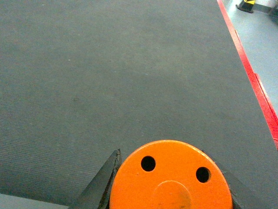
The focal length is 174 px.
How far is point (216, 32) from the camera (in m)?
0.62
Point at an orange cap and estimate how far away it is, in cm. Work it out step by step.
Position in the image: (171, 178)
Edges: (116, 174), (222, 174)
Apparent size = 222 - 116 = 106 px
Physical size ≈ 4.1 cm
Distance = focal length * physical size / apparent size = 174 * 4.1 / 106 = 6.7 cm
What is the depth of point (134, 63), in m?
0.41
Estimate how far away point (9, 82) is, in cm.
30.9
